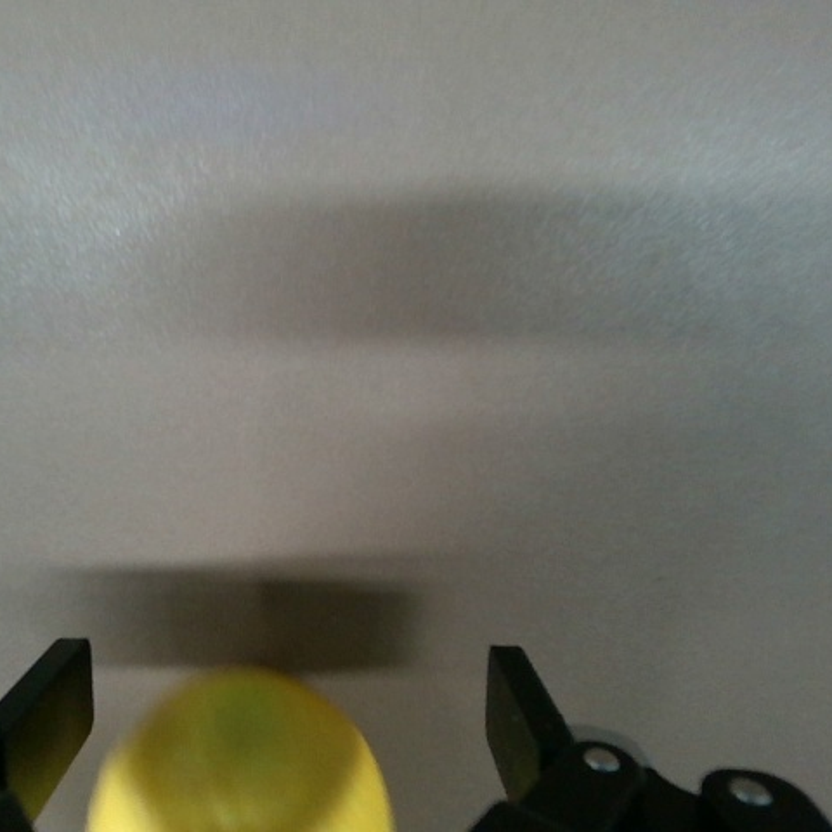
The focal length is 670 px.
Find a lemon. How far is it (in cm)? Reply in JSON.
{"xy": [238, 765], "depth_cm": 12.9}
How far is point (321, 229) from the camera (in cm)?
14.5
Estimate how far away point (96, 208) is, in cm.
14.3
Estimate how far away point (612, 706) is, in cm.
17.7
